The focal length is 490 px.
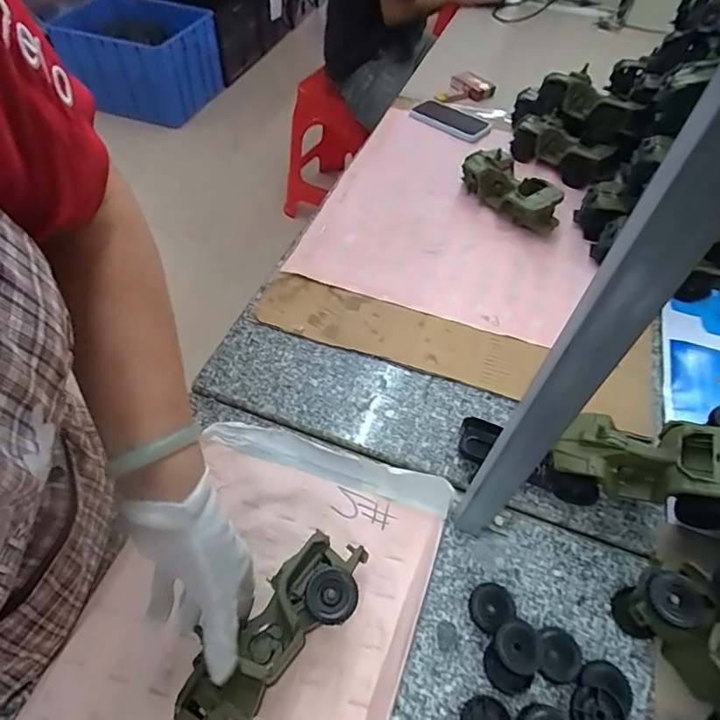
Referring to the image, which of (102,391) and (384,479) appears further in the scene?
(384,479)

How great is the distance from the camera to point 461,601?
0.48 metres

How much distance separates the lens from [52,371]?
0.23 metres

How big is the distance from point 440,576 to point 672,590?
0.671ft

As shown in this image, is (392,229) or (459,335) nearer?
(459,335)

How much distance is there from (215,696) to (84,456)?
0.739ft

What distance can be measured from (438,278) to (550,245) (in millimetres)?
225

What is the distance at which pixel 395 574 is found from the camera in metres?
0.49

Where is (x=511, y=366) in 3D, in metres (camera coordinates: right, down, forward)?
(0.199, 0.009, 0.642)

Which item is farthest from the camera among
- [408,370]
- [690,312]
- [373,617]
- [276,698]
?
[690,312]

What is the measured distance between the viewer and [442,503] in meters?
0.52

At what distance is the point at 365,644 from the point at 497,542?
170 mm

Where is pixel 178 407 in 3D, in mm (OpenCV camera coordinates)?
(-124, 33, 333)

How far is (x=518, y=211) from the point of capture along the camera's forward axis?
31.27 inches

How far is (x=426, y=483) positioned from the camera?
521 millimetres

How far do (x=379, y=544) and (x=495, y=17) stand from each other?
5.863ft

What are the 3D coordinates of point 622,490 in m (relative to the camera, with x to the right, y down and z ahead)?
(0.277, 0.138, 0.515)

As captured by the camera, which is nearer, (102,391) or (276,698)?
(102,391)

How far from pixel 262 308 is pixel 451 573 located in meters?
0.42

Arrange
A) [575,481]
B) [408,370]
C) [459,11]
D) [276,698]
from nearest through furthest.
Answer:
[276,698] → [575,481] → [408,370] → [459,11]

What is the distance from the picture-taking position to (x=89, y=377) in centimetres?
31.9

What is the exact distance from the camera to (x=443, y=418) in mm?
603

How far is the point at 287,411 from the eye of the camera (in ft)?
1.96
